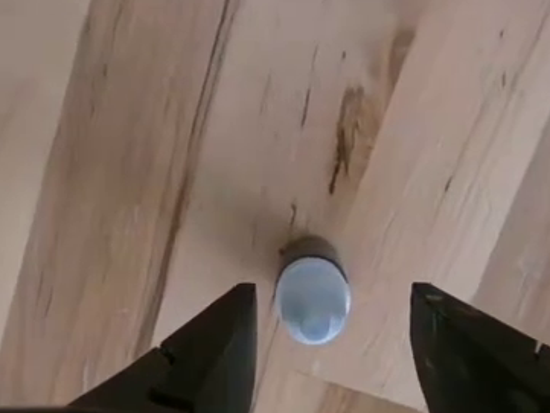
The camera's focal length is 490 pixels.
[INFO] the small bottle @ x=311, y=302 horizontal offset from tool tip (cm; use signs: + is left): +0.5
